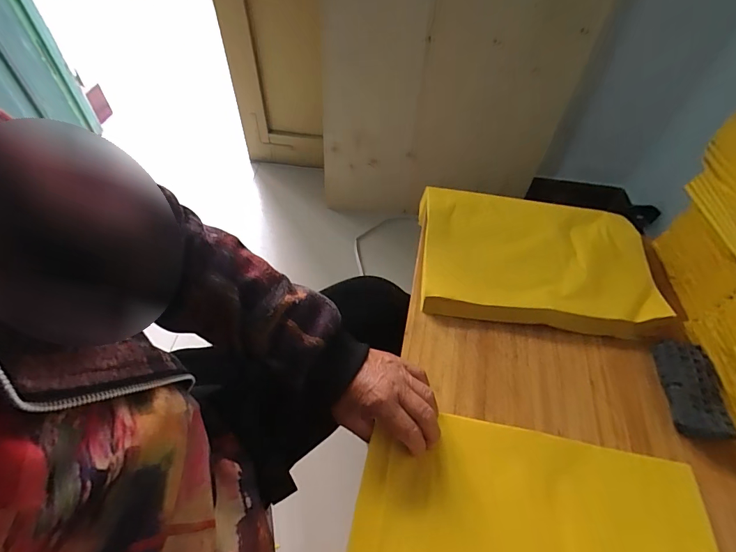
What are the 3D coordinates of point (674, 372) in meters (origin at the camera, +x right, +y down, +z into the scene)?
(0.338, 0.107, 0.430)

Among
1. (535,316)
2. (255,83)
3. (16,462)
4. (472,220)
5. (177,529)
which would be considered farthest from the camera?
(255,83)

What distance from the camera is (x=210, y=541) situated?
0.247 metres

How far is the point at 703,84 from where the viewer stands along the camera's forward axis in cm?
98.0

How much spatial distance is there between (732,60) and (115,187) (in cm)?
131.5

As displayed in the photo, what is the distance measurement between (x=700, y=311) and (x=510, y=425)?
0.293m

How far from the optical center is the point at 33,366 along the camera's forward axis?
0.549ft

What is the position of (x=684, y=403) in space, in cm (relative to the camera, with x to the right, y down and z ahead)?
(33.3, 13.4, 41.0)

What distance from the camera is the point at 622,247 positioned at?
0.549 meters

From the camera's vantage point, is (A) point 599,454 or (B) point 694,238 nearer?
(A) point 599,454

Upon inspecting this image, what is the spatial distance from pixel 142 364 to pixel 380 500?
0.794 feet

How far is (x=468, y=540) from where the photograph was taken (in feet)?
1.111

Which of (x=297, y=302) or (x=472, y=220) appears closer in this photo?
(x=297, y=302)

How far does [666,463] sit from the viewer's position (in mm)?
385

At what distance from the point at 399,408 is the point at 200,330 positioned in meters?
0.199

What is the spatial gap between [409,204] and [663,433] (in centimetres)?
88.4

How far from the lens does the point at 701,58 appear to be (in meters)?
0.949

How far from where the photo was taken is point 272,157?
1303 millimetres

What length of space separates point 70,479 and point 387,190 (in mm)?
1070

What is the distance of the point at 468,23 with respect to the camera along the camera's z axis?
0.909 meters

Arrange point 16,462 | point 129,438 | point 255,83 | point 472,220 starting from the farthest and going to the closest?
point 255,83
point 472,220
point 129,438
point 16,462

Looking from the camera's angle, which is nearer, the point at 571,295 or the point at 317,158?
the point at 571,295

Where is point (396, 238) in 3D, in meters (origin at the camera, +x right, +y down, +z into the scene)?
(0.085, -0.110, 1.149)
